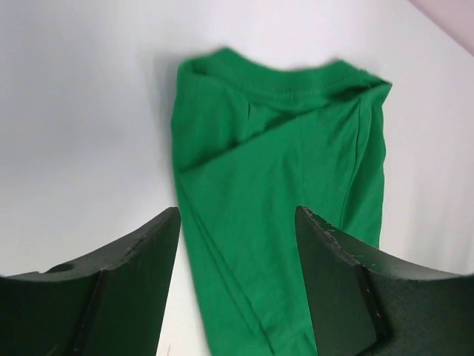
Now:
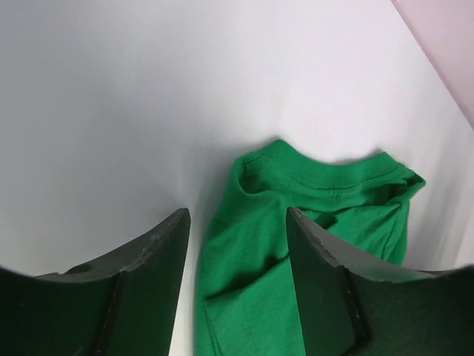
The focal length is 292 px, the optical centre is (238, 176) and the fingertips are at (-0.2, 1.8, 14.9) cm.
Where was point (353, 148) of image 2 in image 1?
[308, 56]
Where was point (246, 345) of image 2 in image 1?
[224, 216]
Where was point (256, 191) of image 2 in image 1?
[210, 89]
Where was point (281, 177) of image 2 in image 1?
[233, 80]
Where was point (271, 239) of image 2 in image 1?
[229, 126]
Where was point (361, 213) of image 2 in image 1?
[324, 114]
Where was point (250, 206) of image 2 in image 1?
[201, 95]
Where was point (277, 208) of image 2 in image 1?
[228, 99]
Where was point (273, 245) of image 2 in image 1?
[232, 131]
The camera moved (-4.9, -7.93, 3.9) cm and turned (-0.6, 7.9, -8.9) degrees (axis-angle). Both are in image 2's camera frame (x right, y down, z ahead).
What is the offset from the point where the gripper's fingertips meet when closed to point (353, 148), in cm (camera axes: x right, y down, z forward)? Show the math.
In image 1: (308, 56)
Lens distortion: small
Corrected for the turn = (308, 56) rotated by (0.6, -7.9, 8.9) degrees = (284, 65)
Parallax in y = 65 - 148 = -83 px
Pixels from centre = 65 - 176 = -111 px
Depth = (focal length * move down - pixels from centre * move ahead) / parallax = (292 * (-7.93) - (-111) * 3.9) / (-83) = (-2315.56 - (-432.9)) / (-83) = -1882.66 / (-83) = 22.7 cm
Right of the camera = (x - centre x) * depth / focal length = (353 - 238) * 22.7 / 292 = 8.9 cm
Down from the camera = (y - centre y) * depth / focal length = (148 - 176) * 22.7 / 292 = -2.2 cm
Offset = (right, down, depth) - fingertips = (8.9, -2.2, 22.7) - (-0.2, 1.8, 14.9) = (9.1, -4.0, 7.8) cm
If I closed now, would that point be between the fingertips? no
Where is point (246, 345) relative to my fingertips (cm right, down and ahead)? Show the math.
In image 1: (224, 216)
Lens distortion: small
Corrected for the turn = (224, 216) rotated by (0.6, -7.9, 8.9) degrees = (177, 208)
Parallax in y = 208 - 345 = -137 px
Pixels from centre = 208 - 176 = 32 px
Depth = (focal length * move down - pixels from centre * move ahead) / parallax = (292 * (-7.93) - 32 * 3.9) / (-137) = (-2315.56 - 124.8) / (-137) = -2440.36 / (-137) = 17.8 cm
Right of the camera: about 0.5 cm
Down from the camera: about 10.5 cm
Offset = (right, down, depth) - fingertips = (0.5, 10.5, 17.8) - (-0.2, 1.8, 14.9) = (0.7, 8.7, 2.9) cm
If I closed now, would that point be between the fingertips? no
